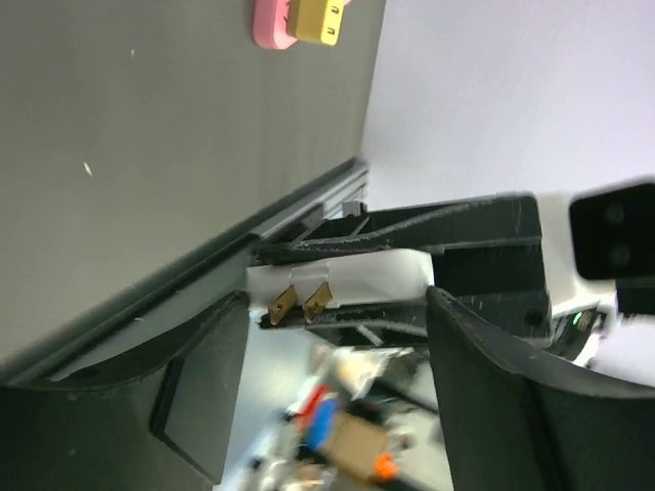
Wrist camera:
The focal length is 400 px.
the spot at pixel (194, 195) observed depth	39.9 cm.
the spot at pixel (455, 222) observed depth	16.4 cm.
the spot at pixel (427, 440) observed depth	428.0 cm.
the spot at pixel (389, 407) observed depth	442.8 cm.
